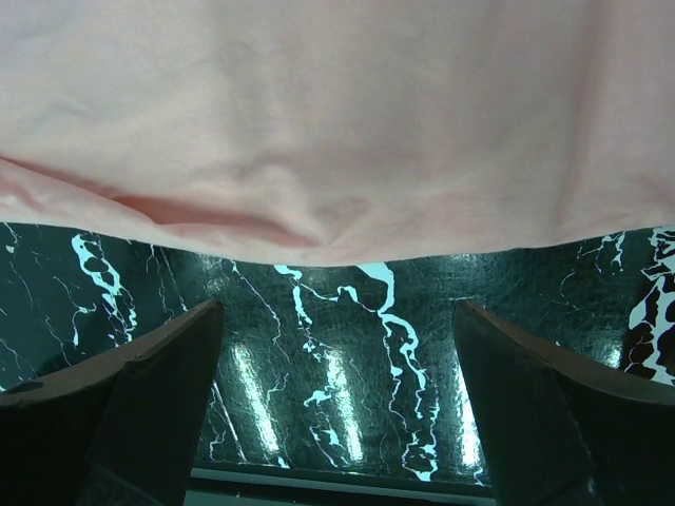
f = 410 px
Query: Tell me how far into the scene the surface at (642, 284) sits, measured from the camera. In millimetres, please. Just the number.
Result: 187
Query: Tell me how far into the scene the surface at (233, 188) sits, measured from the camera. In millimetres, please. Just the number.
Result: 207
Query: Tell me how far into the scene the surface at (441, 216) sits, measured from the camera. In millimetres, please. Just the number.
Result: 191
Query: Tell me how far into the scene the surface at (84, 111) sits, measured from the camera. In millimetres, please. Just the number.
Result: 204
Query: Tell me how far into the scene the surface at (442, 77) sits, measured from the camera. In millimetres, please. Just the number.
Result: 164
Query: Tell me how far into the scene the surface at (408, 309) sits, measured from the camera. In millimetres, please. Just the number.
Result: 220
